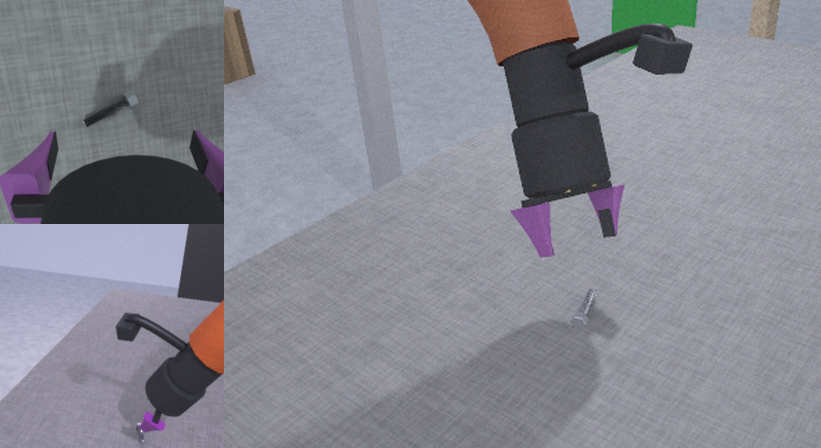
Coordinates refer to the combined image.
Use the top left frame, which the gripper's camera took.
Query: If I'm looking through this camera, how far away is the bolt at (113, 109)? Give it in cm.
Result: Estimated at 20.9 centimeters.
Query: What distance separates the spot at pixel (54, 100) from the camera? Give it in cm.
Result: 20.6 centimeters, roughly.
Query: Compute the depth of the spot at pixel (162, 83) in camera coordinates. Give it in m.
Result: The spot at pixel (162, 83) sits about 0.227 meters away.
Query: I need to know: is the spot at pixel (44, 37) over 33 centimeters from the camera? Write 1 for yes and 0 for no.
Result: 0
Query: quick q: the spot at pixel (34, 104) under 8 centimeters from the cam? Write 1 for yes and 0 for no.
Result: 0
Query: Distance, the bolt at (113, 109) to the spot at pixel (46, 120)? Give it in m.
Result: Around 0.053 meters.
